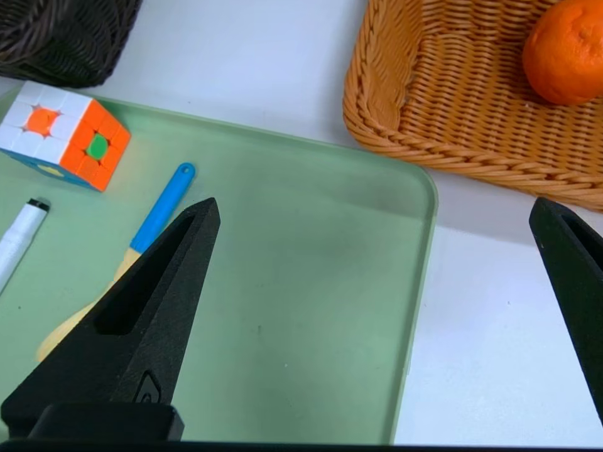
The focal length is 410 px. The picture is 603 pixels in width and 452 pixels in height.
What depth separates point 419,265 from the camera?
301mm

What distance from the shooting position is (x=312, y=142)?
1.083 feet

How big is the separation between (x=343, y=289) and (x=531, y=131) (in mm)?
196

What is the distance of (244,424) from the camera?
28.4 cm

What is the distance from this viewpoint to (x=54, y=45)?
0.301m

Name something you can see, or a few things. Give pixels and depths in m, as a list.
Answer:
- orange fruit (580, 49): 0.254 m

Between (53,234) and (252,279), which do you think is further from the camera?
(53,234)

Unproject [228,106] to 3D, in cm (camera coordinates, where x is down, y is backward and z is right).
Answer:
(-10.4, -36.0, -6.2)

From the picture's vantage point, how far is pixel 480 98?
324 millimetres

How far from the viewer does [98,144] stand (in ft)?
1.066

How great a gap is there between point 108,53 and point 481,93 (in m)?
0.318

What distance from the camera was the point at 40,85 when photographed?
1.032 ft

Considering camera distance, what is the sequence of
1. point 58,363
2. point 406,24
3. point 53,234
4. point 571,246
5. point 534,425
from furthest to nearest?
point 53,234 → point 406,24 → point 534,425 → point 571,246 → point 58,363

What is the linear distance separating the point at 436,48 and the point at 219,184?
0.710ft

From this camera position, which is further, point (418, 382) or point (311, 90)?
point (311, 90)

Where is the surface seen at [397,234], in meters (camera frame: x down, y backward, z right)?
(0.007, -0.310, 0.074)

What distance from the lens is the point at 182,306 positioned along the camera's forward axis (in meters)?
0.094

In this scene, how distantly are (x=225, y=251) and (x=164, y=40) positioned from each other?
0.213 m
